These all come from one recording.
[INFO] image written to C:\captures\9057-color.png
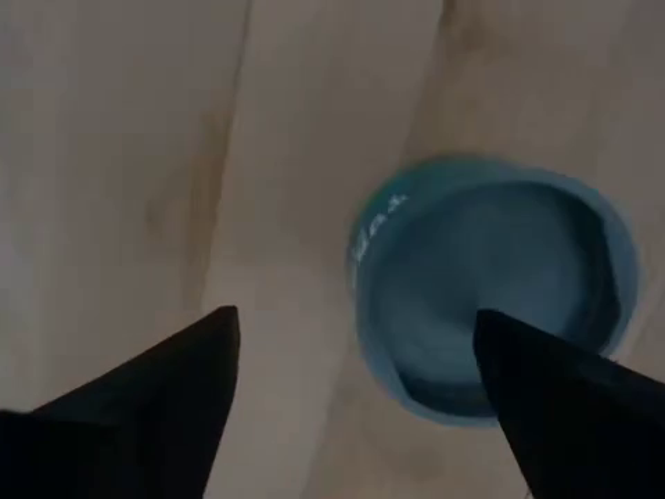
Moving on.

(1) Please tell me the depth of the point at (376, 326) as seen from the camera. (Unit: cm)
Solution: The depth is 12.1 cm.
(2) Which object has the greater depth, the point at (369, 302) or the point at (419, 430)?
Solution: That's the point at (419, 430).
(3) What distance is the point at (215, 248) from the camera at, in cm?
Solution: That's 13.3 cm.
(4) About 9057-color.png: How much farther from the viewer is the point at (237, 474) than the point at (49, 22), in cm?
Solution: The point at (237, 474) is 5.0 cm farther back.
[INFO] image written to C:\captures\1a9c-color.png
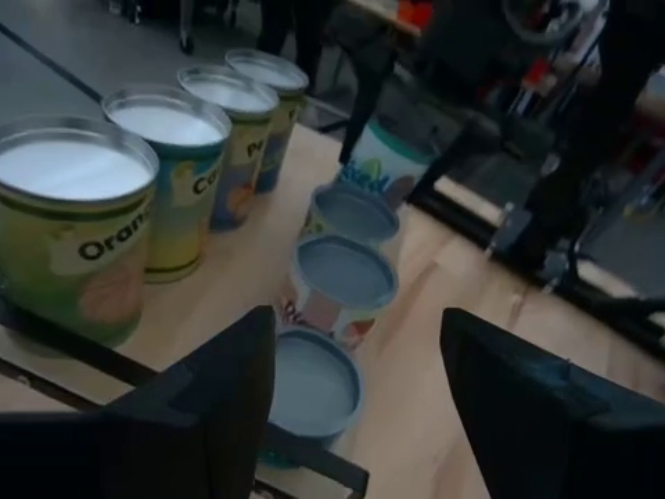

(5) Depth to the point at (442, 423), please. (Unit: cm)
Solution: The point at (442, 423) sits about 45.7 cm away.
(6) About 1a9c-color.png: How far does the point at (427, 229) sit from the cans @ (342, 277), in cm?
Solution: Looks like 52.4 cm.
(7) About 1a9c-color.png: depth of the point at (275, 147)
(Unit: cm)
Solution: Roughly 36.3 cm from the viewpoint.
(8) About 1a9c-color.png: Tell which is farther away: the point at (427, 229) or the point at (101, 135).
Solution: That would be the point at (427, 229).
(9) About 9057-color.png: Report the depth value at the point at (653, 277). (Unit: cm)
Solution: 14.9 cm from the camera.
